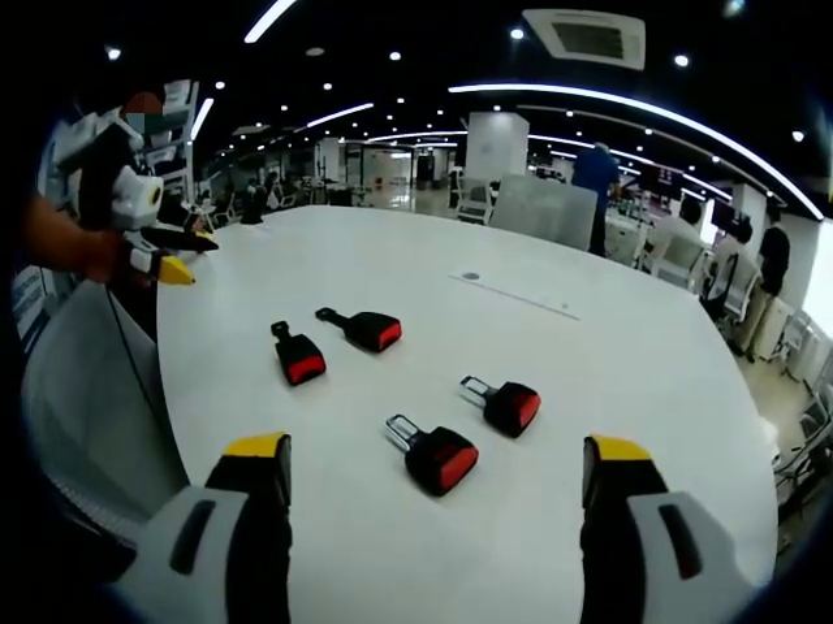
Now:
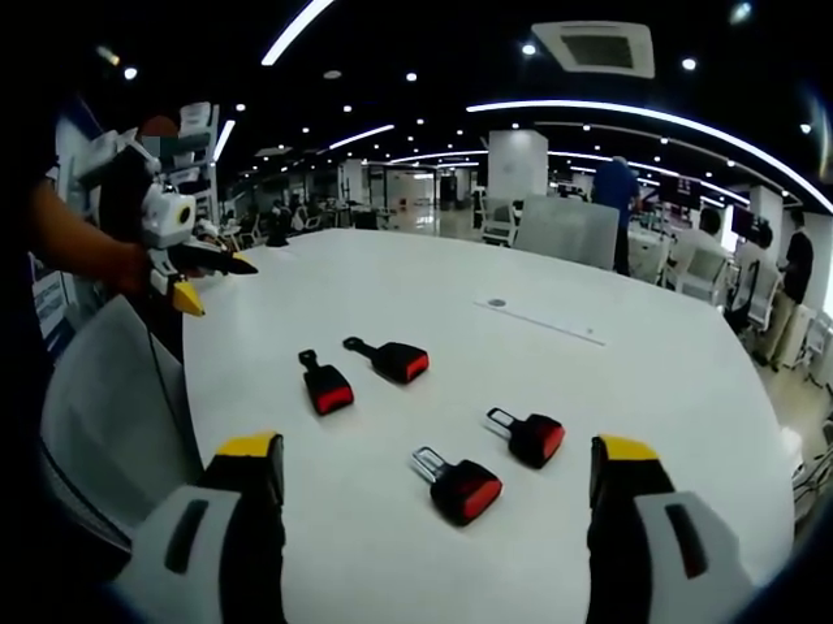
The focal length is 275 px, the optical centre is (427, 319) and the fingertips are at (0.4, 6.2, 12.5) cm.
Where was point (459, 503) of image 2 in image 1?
[435, 472]
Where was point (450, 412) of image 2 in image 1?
[423, 380]
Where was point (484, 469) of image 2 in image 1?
[459, 436]
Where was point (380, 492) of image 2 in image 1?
[354, 462]
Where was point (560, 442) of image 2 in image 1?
[536, 411]
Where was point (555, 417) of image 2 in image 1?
[529, 386]
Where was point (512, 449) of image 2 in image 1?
[487, 417]
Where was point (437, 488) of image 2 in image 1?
[412, 456]
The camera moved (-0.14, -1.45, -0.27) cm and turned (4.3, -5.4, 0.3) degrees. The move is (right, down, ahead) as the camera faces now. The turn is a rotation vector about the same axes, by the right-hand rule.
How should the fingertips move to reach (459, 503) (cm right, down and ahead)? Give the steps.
In image 1: (435, 472)
Lens distortion: too large to triangulate
Estimated depth ≈ 17.7 cm
Right of the camera ≈ 2.5 cm
Down from the camera ≈ 14.3 cm
From the fingertips = (right, down, depth) - fingertips = (2.5, 14.3, 17.7) - (0.4, 6.2, 12.5) = (2.1, 8.1, 5.2) cm
Between the fingers? no
